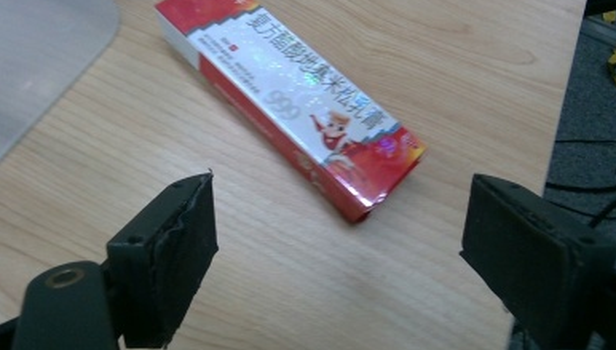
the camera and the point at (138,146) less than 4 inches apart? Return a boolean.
false
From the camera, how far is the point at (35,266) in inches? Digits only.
5.6
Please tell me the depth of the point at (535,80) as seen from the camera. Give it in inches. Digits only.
7.8
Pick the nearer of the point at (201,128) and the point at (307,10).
point at (201,128)
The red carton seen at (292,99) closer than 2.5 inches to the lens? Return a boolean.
false
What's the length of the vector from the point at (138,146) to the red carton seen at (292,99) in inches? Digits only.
3.0
